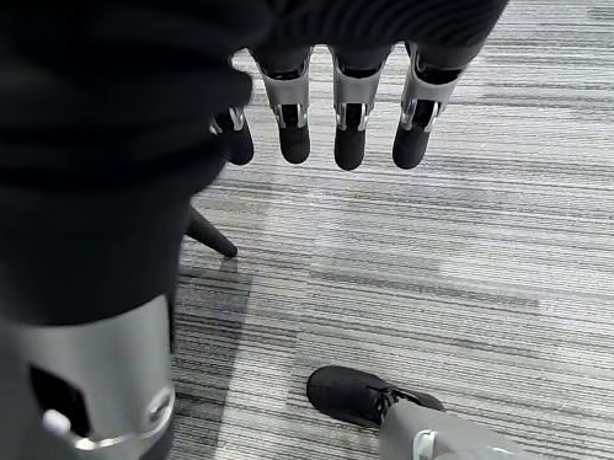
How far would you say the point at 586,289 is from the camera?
0.522 metres

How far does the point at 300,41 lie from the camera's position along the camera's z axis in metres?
0.079

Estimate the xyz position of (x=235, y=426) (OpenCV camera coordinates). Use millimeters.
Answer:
(-100, 276, 539)

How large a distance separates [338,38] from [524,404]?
1.847 feet

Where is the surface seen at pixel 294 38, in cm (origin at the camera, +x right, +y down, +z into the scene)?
(-0.2, -3.7, 7.8)

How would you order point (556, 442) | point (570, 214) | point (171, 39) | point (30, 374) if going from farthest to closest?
point (570, 214)
point (556, 442)
point (30, 374)
point (171, 39)

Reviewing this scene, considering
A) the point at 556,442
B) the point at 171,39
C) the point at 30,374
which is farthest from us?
the point at 556,442

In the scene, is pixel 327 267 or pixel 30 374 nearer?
pixel 30 374

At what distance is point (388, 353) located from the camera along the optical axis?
0.537 meters

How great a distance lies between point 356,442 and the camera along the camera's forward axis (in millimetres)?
506

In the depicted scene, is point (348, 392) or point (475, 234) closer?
point (348, 392)

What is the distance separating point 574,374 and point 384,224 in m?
0.322

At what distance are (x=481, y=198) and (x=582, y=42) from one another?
1.076 ft

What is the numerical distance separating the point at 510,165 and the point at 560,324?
9.66 inches

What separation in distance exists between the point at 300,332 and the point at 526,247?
35.0 cm

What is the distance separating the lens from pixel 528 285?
53.6 cm

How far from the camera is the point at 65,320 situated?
0.068 meters

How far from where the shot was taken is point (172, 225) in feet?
0.238

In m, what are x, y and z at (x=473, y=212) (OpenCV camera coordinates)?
(0.252, -0.027, 0.584)

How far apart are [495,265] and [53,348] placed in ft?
1.900

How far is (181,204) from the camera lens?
0.235 ft

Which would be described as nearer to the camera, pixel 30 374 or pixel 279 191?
pixel 30 374

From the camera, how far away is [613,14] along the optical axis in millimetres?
649
